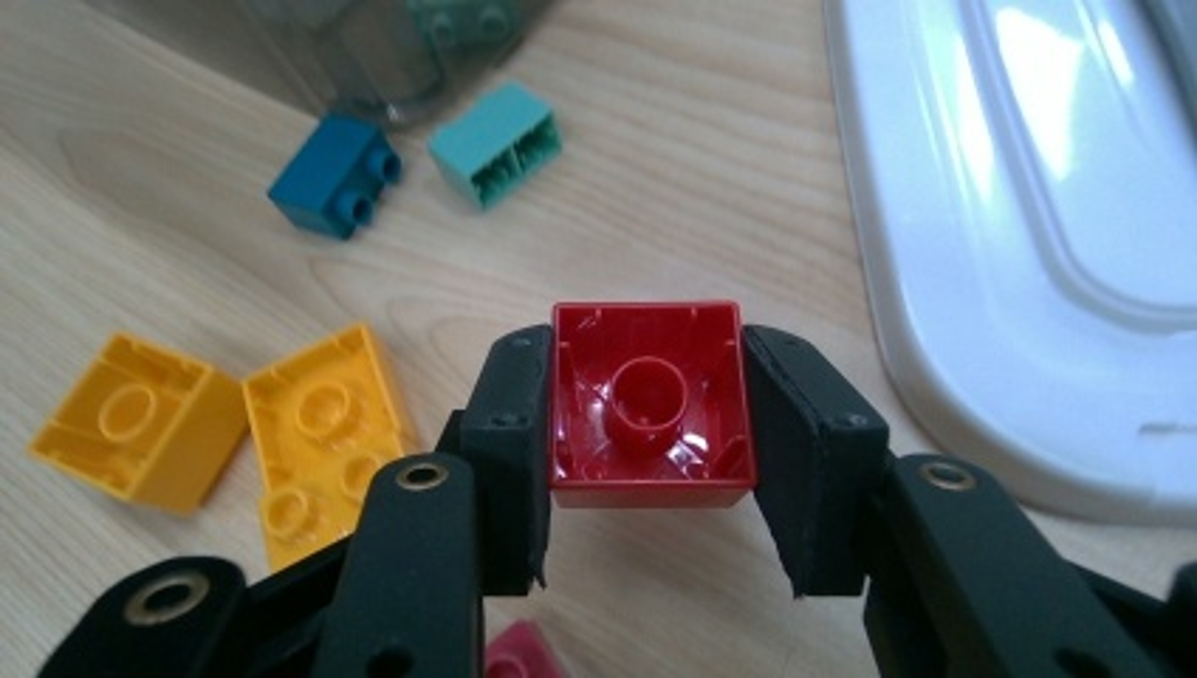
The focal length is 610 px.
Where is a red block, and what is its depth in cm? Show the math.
Pixel: (650, 402)
Edges: (653, 303), (653, 507)
Size in pixels = 507 - 303 = 204 px
Actual size ≈ 3.2 cm
Depth = focal length * actual size / size in pixels = 610 * 3.2 / 204 = 9.6 cm
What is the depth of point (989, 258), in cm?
13.7
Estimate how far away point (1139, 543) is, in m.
0.114
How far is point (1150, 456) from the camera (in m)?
0.113
